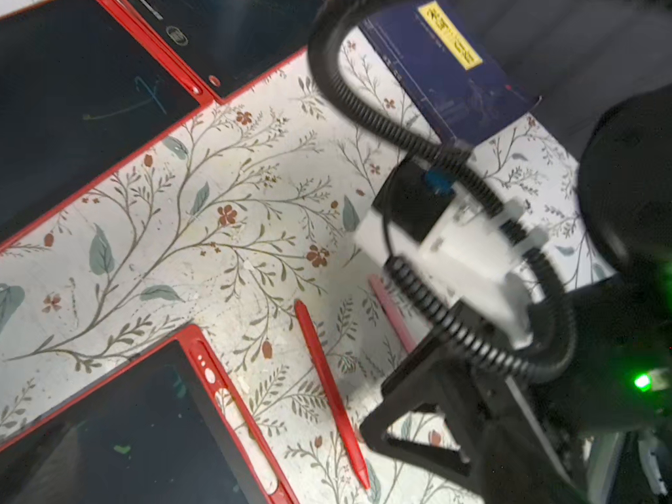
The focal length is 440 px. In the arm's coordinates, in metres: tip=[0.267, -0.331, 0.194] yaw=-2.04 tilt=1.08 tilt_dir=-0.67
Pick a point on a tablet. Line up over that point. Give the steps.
Tablet: at (124, 482)
Spot straight below the gripper: (162, 479)
Offset right in the picture ≈ -0.018 m
Offset up in the picture ≈ -0.001 m
Picture right, in the arm's axes = (cos(yaw), sin(yaw)) = (cos(-2.04), sin(-2.04)) = (-0.452, -0.892)
Picture up, in the arm's axes = (-sin(yaw), cos(yaw)) = (0.892, -0.452)
Move = offset right · picture right + offset up · picture up = -0.018 · (-0.452, -0.892) + (-0.001) · (0.892, -0.452) = (0.007, 0.017) m
Goal = tip + move = (0.267, -0.331) + (0.007, 0.017) = (0.274, -0.314) m
Length of the move = √(0.007² + 0.017²) = 0.018 m
Lined up before the move (within 0.02 m)? 0.018 < 0.02, so yes
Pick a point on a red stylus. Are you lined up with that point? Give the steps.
Red stylus: at (331, 394)
Spot straight below the gripper: (162, 479)
Offset right in the picture ≈ 0.104 m
Offset up in the picture ≈ 0.046 m
Picture right, in the arm's axes = (cos(yaw), sin(yaw)) = (cos(-2.04), sin(-2.04)) = (-0.452, -0.892)
Picture up, in the arm's axes = (-sin(yaw), cos(yaw)) = (0.892, -0.452)
Move = offset right · picture right + offset up · picture up = 0.104 · (-0.452, -0.892) + 0.046 · (0.892, -0.452) = (-0.006, -0.114) m
Goal = tip + move = (0.267, -0.331) + (-0.006, -0.114) = (0.261, -0.445) m
Length of the move = √((-0.006)² + (-0.114)²) = 0.114 m
Lined up (within 0.02 m)? 0.114 ≥ 0.02, so no
